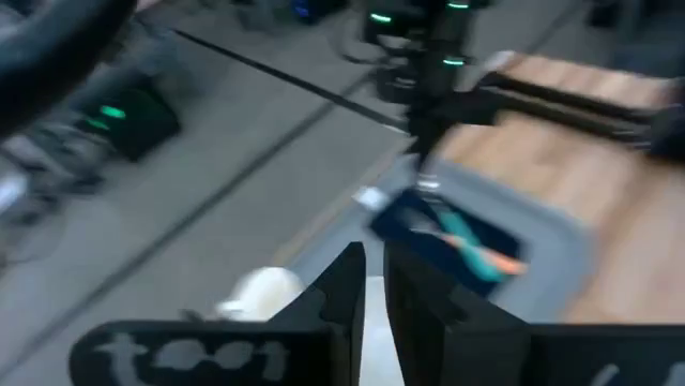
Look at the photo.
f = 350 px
Looking through the camera, the surface at (150, 97) is about 2.46 m away.
A string stretched from the surface at (183, 181) to the surface at (150, 97) would measure 0.72 m.
The direct distance between the surface at (571, 46) and the surface at (431, 193) works out to 2.14 m.
Comparing the surface at (431, 193) and the surface at (571, 46), the more distant object is the surface at (571, 46).
Of the surface at (595, 199) and the surface at (183, 181), the one farther from the camera is the surface at (183, 181).
The actual distance between the surface at (595, 199) and the surface at (64, 220) is close to 2.95 m.
Relative to the camera, the surface at (104, 104) sits at a depth of 2.32 m.
The z-distance from the camera to the surface at (64, 220) is 2.35 m.
